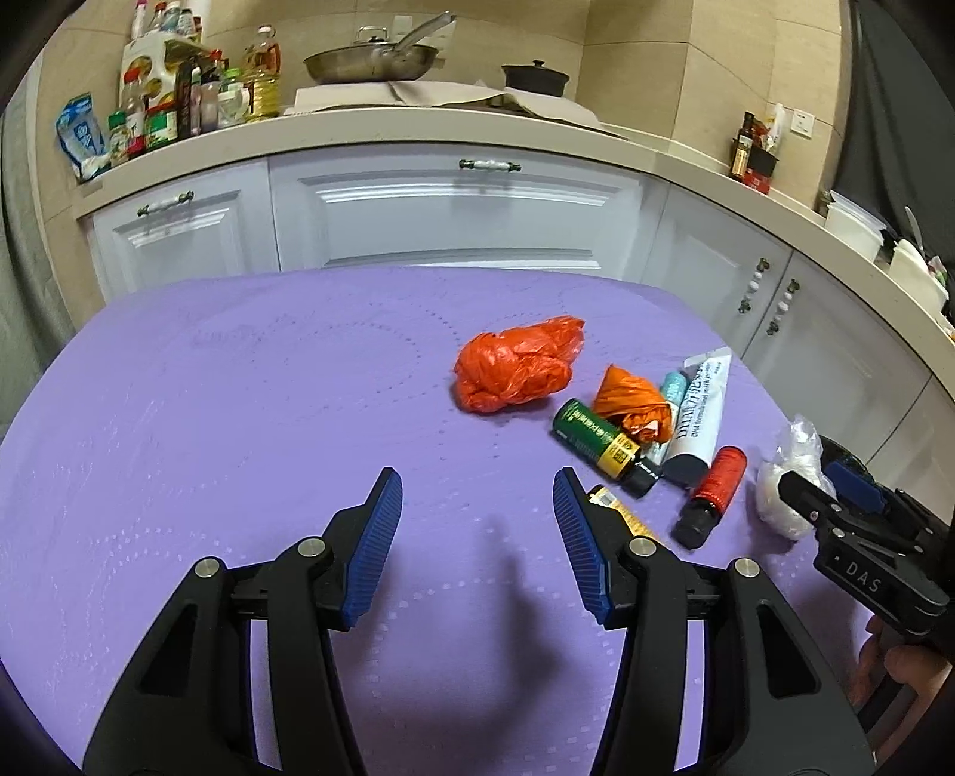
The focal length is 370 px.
Q1. Which direction, right or left, gets the white tube located at (x=691, y=451) over to the red-orange bag located at (x=522, y=365)?
(A) left
(B) right
A1. A

Q2. With an aperture of 2.7 cm, is the gripper wide enough for the red-orange bag located at (x=522, y=365)?
(A) No
(B) Yes
A2. A

